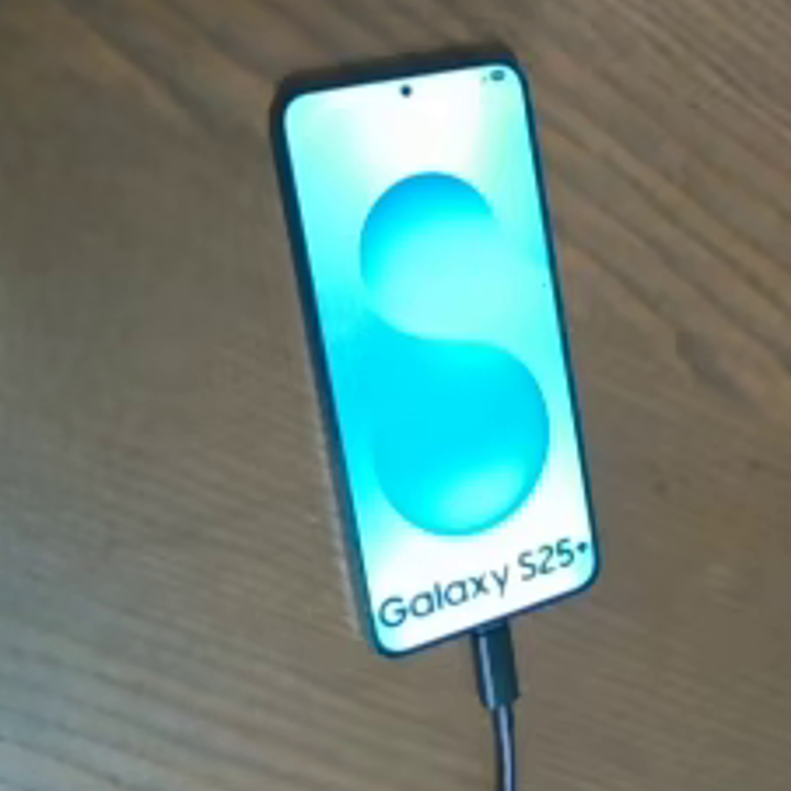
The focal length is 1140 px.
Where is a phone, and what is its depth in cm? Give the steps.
Pixel: (404, 134)
Edge pixels: (391, 60), (486, 619)
Size in the image = √((486 - 391)² + (619 - 60)²) = 567 px
Actual size ≈ 15.9 cm
Distance = focal length · actual size / size in the image = 1140 · 15.9 / 567 = 32.0 cm
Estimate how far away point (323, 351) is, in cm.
30.2
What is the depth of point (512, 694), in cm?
32.9
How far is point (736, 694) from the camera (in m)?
0.371
